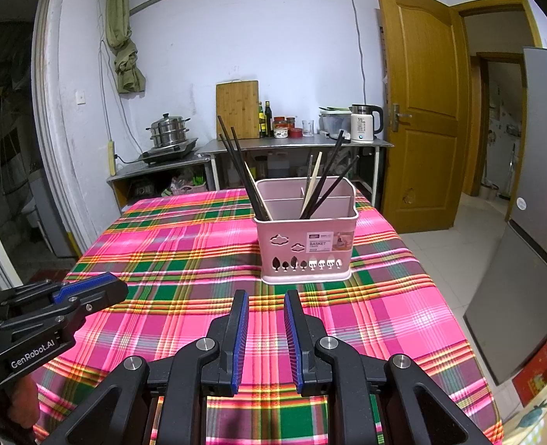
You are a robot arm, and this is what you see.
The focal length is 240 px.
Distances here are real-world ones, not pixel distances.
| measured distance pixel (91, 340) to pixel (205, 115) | 1728 millimetres |
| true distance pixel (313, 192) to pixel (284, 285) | 151 millimetres |
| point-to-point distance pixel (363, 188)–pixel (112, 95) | 1957 millimetres |
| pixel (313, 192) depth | 352 millimetres |
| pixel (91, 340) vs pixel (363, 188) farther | Pixel (363, 188) |
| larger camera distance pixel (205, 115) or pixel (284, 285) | Pixel (205, 115) |
